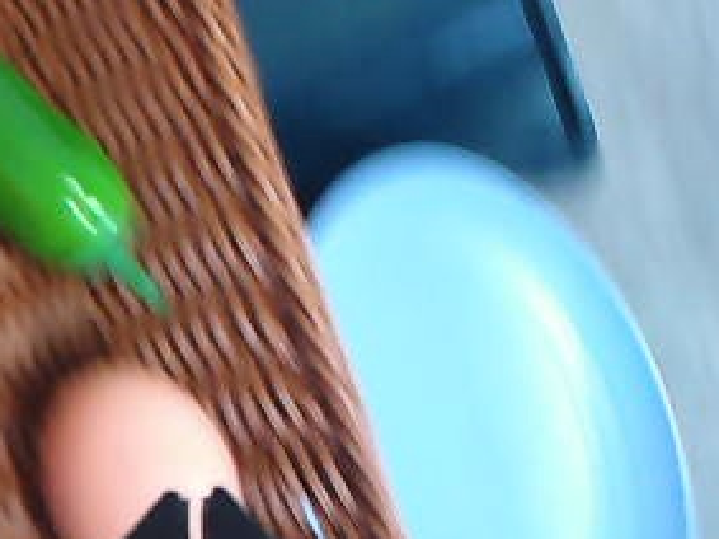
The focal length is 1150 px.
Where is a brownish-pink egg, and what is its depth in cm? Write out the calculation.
Pixel: (123, 443)
Edge pixels: (44, 492), (205, 411)
Size in the image = sqrt((205 - 44)**2 + (492 - 411)**2) = 180 px
Actual size ~ 4.2 cm
Distance = focal length * actual size / size in the image = 1150 * 4.2 / 180 = 26.8 cm
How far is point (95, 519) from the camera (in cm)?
25.2
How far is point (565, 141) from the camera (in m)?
0.51
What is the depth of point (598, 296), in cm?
44.9
